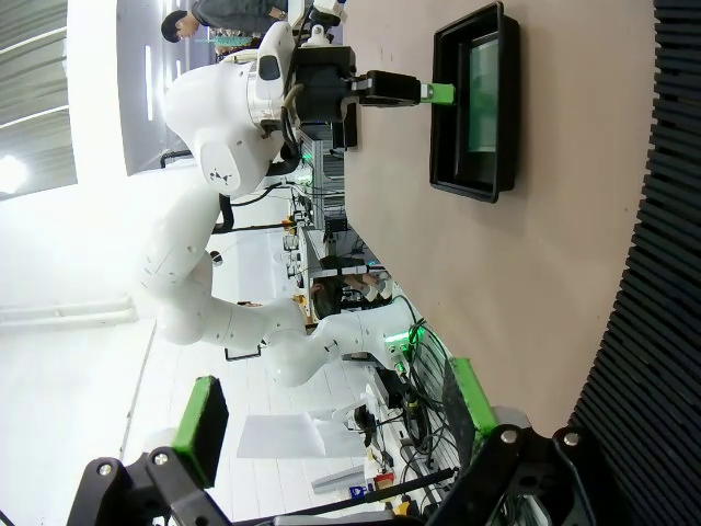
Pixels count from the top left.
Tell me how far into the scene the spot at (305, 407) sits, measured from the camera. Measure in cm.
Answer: 319.7cm.
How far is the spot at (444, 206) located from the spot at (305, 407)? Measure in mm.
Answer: 2989mm.
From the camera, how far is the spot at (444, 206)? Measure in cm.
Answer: 51.8cm.
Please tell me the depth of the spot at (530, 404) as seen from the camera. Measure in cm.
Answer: 36.5cm.
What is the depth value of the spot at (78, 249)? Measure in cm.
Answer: 364.6cm.
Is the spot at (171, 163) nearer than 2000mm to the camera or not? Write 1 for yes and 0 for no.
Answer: 0
